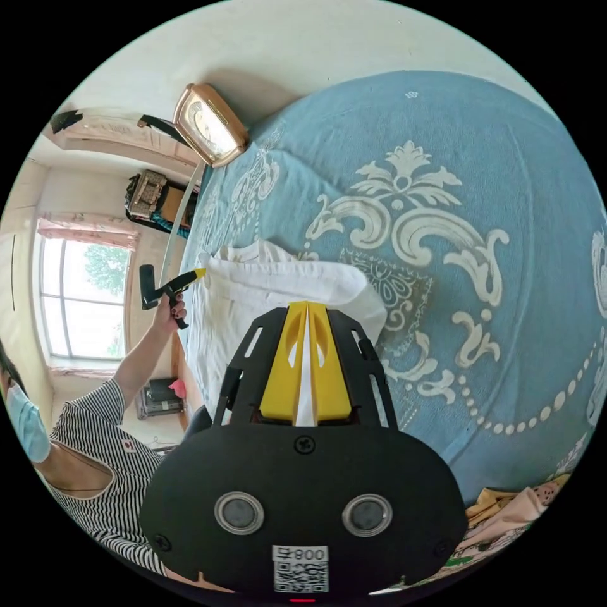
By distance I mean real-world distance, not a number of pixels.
A straight line from the point at 158,238 to the point at 412,188 would be 166.3 inches long.
The scene depth at the point at 186,409 is 137.3 inches.
Subtracting the depth of the point at 220,239 from that of the point at 158,238 gives 80.5 inches.
